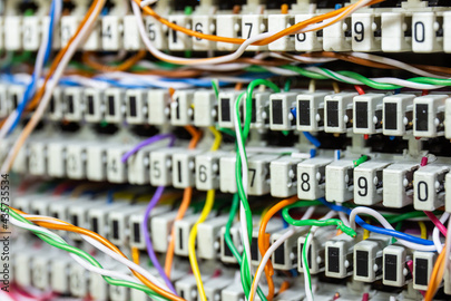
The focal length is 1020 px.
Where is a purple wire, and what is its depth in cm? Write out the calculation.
Location: (152, 206)
Edge pixels: (147, 138), (174, 293)
Span in pixels = √((174 - 147)² + (293 - 138)²) = 157 px
Actual span ≈ 3.2 cm
Depth = focal length · actual span / span in pixels = 1020 · 3.2 / 157 = 20.8 cm
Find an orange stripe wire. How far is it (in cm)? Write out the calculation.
Location: (101, 241)
Edge pixels: (12, 207), (184, 299)
Span in pixels = √((184 - 12)² + (299 - 207)²) = 195 px
Actual span ≈ 3.7 cm
Depth = focal length · actual span / span in pixels = 1020 · 3.7 / 195 = 19.4 cm
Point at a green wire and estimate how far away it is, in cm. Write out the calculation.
Location: (314, 221)
Edge pixels: (282, 210), (355, 232)
Span in pixels = √((355 - 282)² + (232 - 210)²) = 76 px
Actual span ≈ 1.4 cm
Depth = focal length · actual span / span in pixels = 1020 · 1.4 / 76 = 18.8 cm
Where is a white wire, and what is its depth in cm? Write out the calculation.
Location: (277, 245)
Edge pixels: (252, 285), (312, 206)
Span in pixels = √((312 - 252)² + (285 - 206)²) = 99 px
Actual span ≈ 1.8 cm
Depth = focal length · actual span / span in pixels = 1020 · 1.8 / 99 = 18.5 cm
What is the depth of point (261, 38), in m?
0.18
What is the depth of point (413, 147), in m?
0.19
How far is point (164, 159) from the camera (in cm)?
20.4
